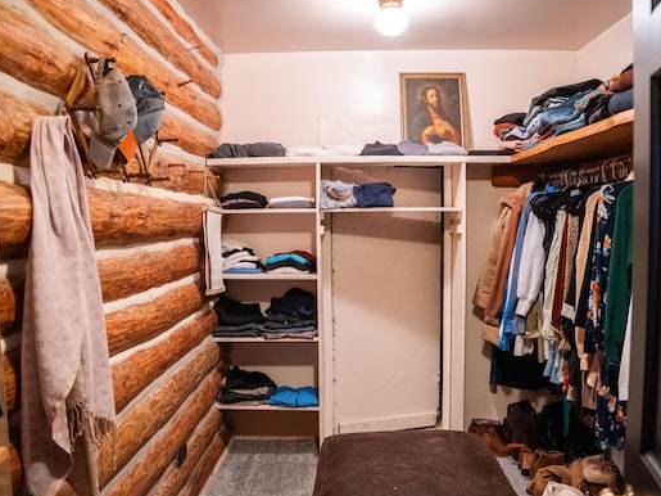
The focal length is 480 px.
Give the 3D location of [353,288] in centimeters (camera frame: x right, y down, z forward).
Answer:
(16, 28, 327)

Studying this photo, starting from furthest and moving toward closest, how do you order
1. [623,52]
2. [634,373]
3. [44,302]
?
[623,52] > [44,302] > [634,373]

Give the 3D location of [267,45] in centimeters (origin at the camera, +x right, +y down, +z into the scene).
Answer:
(-41, -131, 314)

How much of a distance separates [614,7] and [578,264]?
146 centimetres

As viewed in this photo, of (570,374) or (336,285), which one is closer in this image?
(570,374)

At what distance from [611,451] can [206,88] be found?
2977mm

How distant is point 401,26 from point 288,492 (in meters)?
2.57

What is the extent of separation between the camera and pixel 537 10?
260 cm

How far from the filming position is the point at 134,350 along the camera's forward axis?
6.45 ft

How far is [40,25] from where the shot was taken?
1414 millimetres

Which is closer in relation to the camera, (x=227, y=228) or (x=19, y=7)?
(x=19, y=7)

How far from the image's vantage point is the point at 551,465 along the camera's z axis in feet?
8.46

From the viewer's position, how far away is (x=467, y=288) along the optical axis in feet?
10.7

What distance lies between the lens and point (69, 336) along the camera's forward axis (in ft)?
4.21

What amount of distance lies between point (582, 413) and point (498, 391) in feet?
2.69

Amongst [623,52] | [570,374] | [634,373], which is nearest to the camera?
[634,373]

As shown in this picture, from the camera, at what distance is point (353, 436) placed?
2.14m

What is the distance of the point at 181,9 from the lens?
2570 mm

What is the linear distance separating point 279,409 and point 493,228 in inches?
73.2

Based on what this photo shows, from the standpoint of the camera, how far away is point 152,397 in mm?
2076

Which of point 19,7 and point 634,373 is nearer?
point 634,373

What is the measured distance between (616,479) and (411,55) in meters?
2.72

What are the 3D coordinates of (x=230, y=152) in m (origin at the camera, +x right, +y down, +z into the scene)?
(-0.61, -0.59, 2.96)
